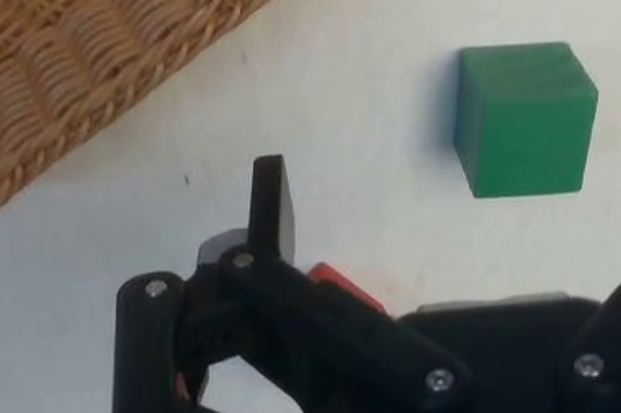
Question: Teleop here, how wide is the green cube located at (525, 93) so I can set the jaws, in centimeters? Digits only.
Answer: 6.1

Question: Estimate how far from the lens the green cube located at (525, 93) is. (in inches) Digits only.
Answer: 16.2

